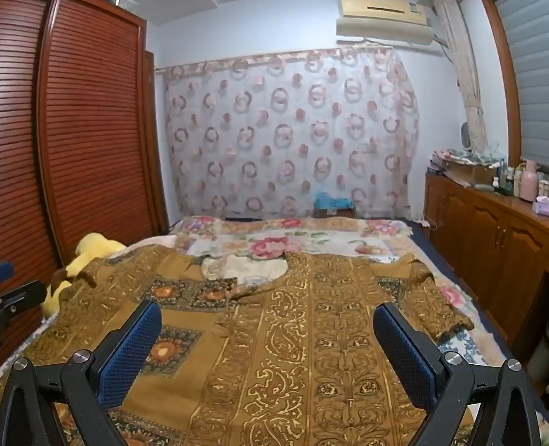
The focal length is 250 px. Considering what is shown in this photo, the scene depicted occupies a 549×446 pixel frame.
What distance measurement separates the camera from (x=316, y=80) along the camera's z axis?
188.2 centimetres

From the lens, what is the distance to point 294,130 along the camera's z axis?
6.717 ft

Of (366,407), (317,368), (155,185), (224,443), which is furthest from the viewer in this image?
(155,185)

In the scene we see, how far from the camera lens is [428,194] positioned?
1951mm

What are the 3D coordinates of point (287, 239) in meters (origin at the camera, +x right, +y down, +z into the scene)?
(0.068, 0.085, 1.352)

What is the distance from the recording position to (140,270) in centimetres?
42.6

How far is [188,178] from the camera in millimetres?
2272

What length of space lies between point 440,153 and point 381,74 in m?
0.822

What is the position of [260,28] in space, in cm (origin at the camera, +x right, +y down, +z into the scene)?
(-11.4, -173.6, 177.8)

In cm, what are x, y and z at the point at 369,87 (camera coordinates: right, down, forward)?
(80.0, -113.9, 181.4)

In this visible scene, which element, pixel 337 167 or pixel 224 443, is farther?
pixel 337 167

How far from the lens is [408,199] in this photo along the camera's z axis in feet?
6.730

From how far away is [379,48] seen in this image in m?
1.675

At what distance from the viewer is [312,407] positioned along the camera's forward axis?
0.641 feet

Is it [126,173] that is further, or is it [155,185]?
[155,185]

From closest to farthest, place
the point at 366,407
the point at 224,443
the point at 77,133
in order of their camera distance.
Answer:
the point at 224,443
the point at 366,407
the point at 77,133

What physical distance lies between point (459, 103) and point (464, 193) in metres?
1.035

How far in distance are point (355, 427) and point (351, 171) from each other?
208.4 cm

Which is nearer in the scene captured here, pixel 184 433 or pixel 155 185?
pixel 184 433

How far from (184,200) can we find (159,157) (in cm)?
48.8

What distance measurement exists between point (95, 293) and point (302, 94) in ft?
6.800

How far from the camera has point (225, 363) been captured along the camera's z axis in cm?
25.6

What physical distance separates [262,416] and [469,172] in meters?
1.784
